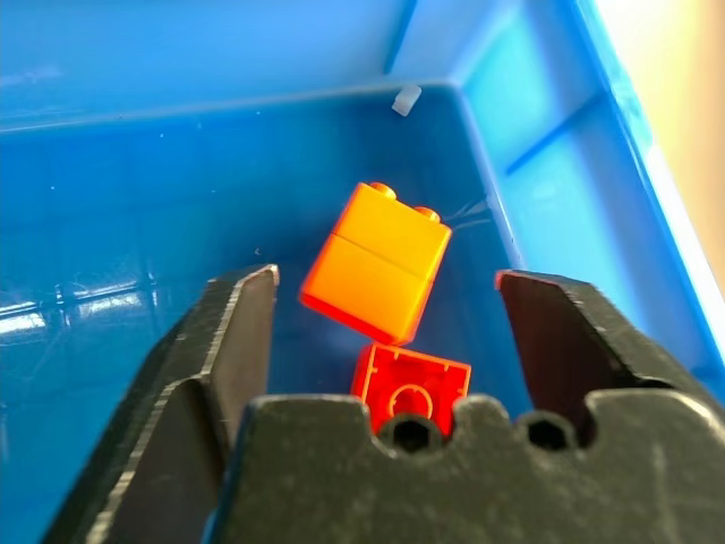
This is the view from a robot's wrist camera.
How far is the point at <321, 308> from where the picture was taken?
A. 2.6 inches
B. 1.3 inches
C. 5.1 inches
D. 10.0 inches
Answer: C
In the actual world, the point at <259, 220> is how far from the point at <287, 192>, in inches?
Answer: 0.6 inches
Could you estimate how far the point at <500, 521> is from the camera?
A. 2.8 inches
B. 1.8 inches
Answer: B
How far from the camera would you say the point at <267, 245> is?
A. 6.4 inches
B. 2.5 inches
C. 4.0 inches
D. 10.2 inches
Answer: A
